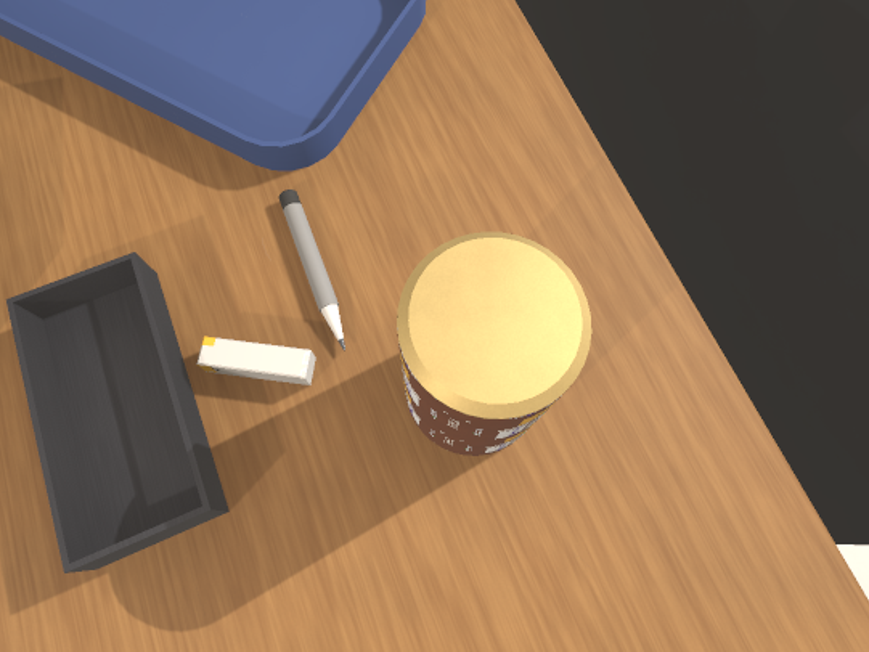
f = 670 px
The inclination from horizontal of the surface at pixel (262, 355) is 0°.
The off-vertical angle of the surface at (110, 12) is 90°.
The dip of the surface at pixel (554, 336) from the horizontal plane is 0°.
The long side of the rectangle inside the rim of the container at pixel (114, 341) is 12.5 cm.
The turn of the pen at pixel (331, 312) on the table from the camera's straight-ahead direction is 25°.
